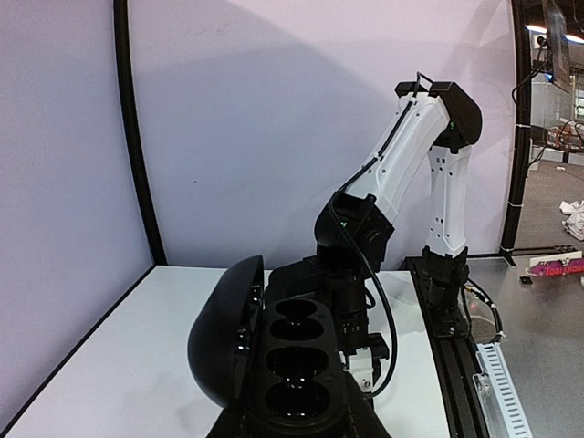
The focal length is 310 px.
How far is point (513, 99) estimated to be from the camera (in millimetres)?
549

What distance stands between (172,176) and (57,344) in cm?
52.5

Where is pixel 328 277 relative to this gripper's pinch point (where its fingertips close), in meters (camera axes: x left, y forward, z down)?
(-0.047, 0.255, 0.011)

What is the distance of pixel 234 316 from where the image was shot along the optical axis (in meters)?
0.082

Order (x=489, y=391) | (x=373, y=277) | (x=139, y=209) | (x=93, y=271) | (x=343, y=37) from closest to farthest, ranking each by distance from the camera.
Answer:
(x=373, y=277) → (x=489, y=391) → (x=343, y=37) → (x=93, y=271) → (x=139, y=209)

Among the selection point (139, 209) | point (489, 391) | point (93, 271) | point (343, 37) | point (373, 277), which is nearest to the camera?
point (373, 277)

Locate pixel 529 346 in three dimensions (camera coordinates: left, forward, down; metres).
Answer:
(-0.446, 0.417, 0.229)

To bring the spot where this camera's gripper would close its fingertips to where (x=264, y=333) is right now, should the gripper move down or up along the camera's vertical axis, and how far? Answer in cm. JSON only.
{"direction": "up", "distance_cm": 2.2}

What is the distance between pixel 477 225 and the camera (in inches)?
28.12

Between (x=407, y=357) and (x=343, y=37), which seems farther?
(x=343, y=37)

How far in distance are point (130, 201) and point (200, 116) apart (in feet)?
1.018

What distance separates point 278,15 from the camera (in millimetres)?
616

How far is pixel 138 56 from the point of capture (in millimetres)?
703

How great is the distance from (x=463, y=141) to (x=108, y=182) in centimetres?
78.0

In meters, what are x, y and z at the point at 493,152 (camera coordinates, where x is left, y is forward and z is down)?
(-0.510, 0.639, -0.165)

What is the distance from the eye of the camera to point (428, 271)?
536 millimetres

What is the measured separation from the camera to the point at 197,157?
0.785 metres

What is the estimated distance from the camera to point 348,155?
716 mm

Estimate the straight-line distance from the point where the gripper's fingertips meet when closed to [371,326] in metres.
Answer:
0.522

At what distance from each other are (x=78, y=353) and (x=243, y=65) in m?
0.747

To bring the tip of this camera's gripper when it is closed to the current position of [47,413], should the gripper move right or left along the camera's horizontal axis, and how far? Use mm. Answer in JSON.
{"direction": "left", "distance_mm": 422}

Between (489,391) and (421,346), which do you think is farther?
(421,346)

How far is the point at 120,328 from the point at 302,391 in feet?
2.231

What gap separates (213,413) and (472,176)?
746 millimetres

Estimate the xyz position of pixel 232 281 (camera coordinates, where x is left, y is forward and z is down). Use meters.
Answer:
(0.017, 0.098, 0.020)

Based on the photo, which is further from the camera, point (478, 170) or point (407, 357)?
point (478, 170)

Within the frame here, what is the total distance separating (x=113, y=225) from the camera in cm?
73.7
